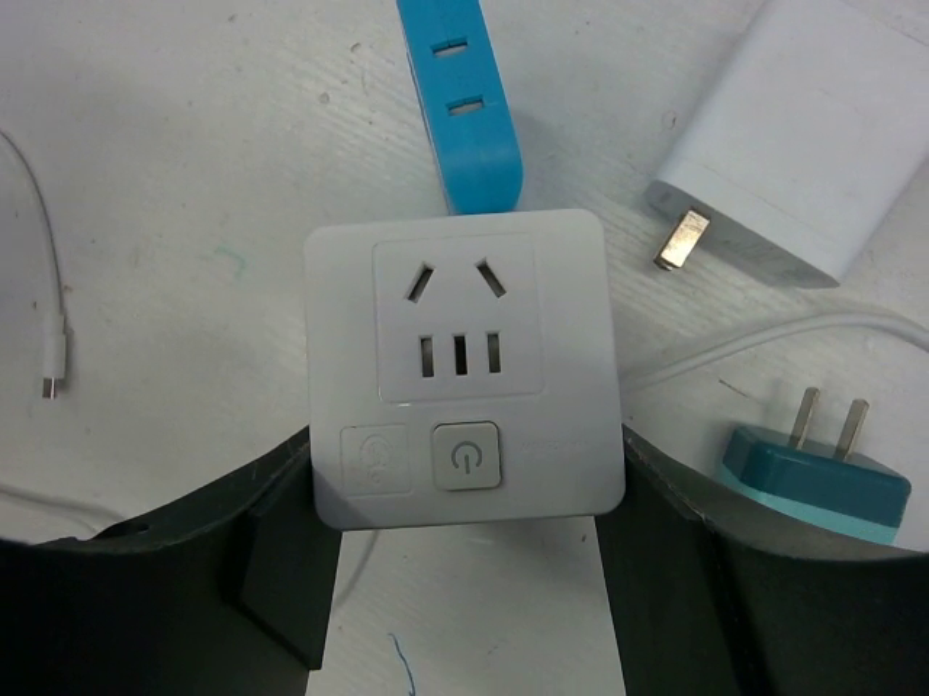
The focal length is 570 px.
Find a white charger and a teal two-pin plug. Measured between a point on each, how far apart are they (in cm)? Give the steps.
White charger: pixel (799, 145), depth ≈ 13.5 cm
Teal two-pin plug: pixel (816, 479), depth ≈ 14.6 cm
Offset across the image ≈ 8.3 cm
Depth offset = 14.6 - 13.5 = 1.1 cm
Straight-line distance = √(offset across the image² + depth offset²) = √(8.3² + 1.1²) = 8.4 cm
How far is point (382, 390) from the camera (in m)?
0.106
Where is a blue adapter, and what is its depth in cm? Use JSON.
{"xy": [462, 102], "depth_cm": 11.3}
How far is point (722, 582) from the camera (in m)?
0.068
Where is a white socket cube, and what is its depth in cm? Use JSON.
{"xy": [462, 377], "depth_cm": 10.6}
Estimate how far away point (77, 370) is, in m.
0.205
